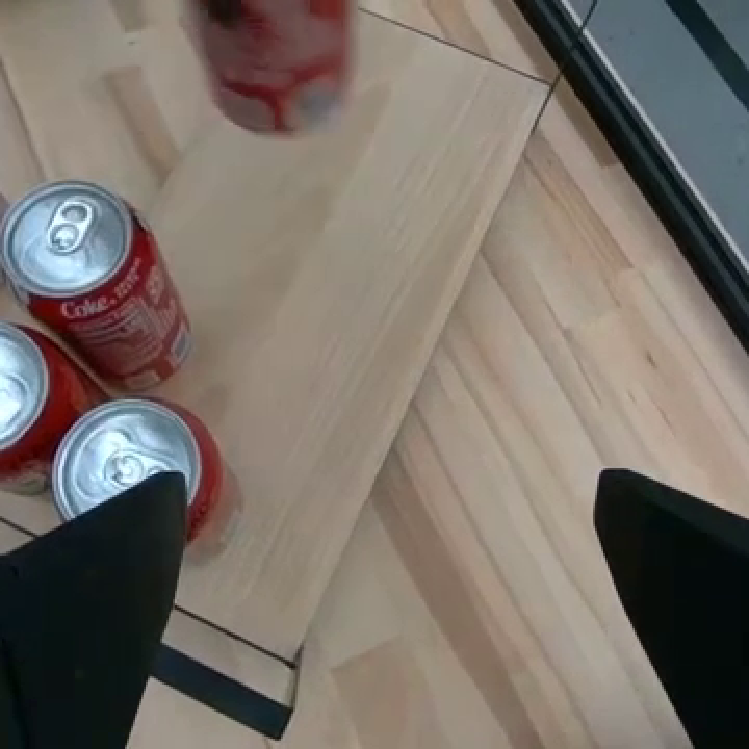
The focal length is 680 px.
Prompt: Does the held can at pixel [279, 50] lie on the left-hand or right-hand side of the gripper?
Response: left

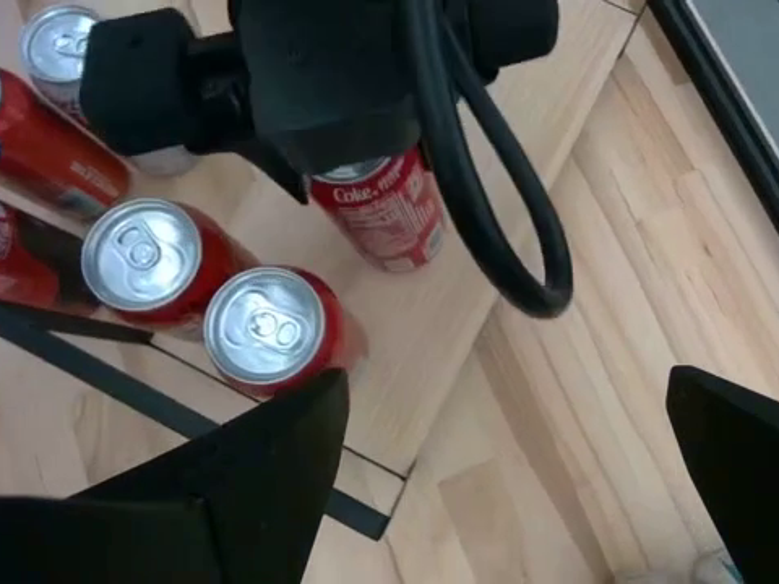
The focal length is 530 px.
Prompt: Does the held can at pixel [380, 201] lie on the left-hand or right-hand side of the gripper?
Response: left

